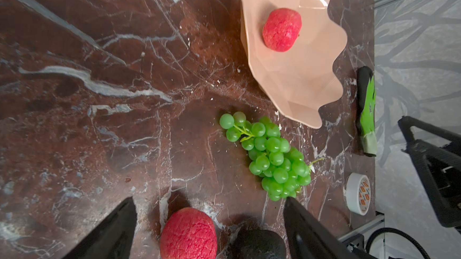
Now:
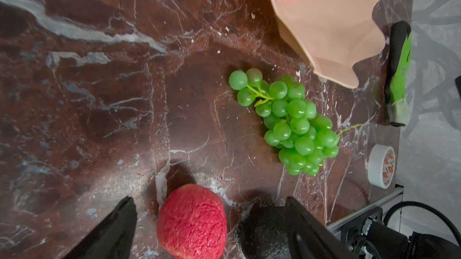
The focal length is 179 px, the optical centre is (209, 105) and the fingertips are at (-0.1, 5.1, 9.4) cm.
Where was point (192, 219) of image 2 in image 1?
[190, 235]
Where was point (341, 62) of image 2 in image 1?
[308, 106]
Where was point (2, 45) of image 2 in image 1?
[60, 102]
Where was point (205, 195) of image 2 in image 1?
[200, 216]
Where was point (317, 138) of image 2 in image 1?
[291, 168]
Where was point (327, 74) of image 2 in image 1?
[296, 117]
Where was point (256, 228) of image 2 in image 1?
[242, 248]
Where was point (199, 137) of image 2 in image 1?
[195, 168]
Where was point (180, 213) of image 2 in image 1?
[180, 230]
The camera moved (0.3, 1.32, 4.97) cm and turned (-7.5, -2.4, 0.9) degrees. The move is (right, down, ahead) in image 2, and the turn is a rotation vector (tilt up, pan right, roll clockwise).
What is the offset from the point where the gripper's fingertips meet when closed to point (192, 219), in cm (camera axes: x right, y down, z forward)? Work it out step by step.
Match in image 1: (190, 235)
Lens distortion: small, but non-square pixels can throw off triangulation
Estimated depth ≈ 12.8 cm
Right of the camera ≈ -1.2 cm
Down from the camera ≈ 7.7 cm
From the fingertips = (right, down, depth) − fingertips = (-1.2, 7.7, 12.8) − (-0.1, 5.1, 9.4) = (-1.1, 2.6, 3.4) cm
Would the fingertips close on that exact spot? no
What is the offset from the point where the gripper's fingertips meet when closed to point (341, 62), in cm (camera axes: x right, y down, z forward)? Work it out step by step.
Match in image 1: (308, 106)
Lens distortion: small
With the camera's turn undone = (308, 106) rotated by (7.5, 2.4, -0.9) degrees = (319, 81)
Shift in x = 319 − 341 = -22 px
Pixels from centre = 319 − 209 = 110 px
Depth = (focal length × move right − pixels from centre × move ahead) ÷ shift = (179 × 0.3 − 110 × 4.97) ÷ (-22) = (53.7 − 546.7) ÷ (-22) = -493 ÷ (-22) = 22.4 cm
Right of the camera ≈ 16.6 cm
Down from the camera ≈ -5.0 cm
From the fingertips = (right, down, depth) − fingertips = (16.6, -5.0, 22.4) − (-0.1, 5.1, 9.4) = (16.7, -10.1, 13.0) cm
Would the fingertips close on that exact spot? no
